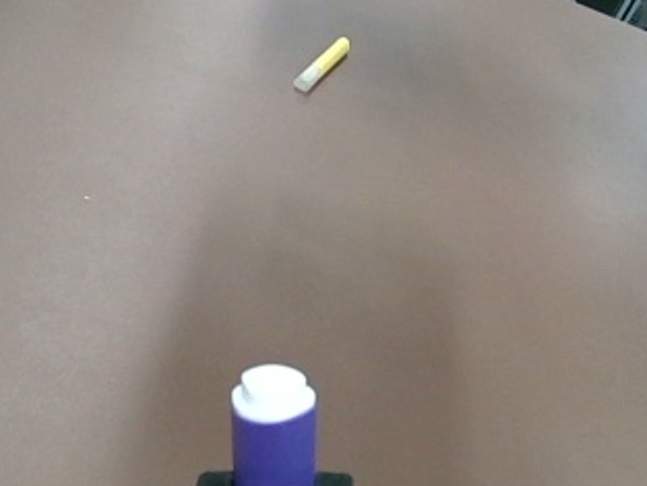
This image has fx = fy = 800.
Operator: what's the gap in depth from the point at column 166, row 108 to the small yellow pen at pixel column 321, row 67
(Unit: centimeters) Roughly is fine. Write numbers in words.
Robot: Thirteen centimetres
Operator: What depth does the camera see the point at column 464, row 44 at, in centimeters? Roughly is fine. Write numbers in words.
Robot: Ninety-five centimetres
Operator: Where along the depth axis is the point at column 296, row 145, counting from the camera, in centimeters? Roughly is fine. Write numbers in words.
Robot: Sixty-two centimetres
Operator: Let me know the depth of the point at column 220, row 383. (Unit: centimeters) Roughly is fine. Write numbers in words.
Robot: Forty centimetres
